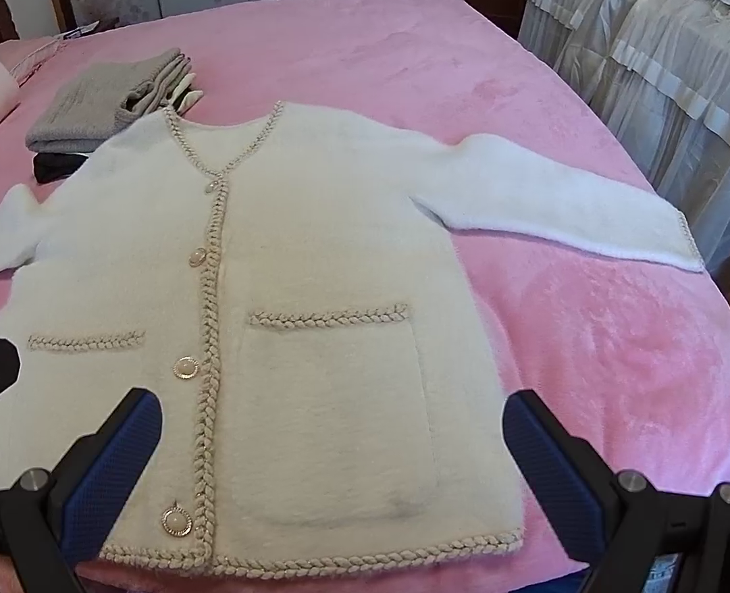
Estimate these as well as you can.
From where this photo was taken, how far away is the point at column 572, row 543, in inches?
3 inches.

Is the point at column 375, row 82 more than 58 inches from where the picture was taken? Answer yes or no.
No.

From this vantage point, how far off is the point at column 356, row 537, in inches?
10 inches.

The point at column 366, row 184 closer than 10 inches to the lens? Answer yes or no.
No.

Measure the straight-line distance from the point at column 375, row 82 to the point at column 356, row 537. In inches, please.
28 inches.

Is the point at column 441, row 171 farther from the camera than the point at column 474, row 3, or is it the other way around?
The point at column 474, row 3.

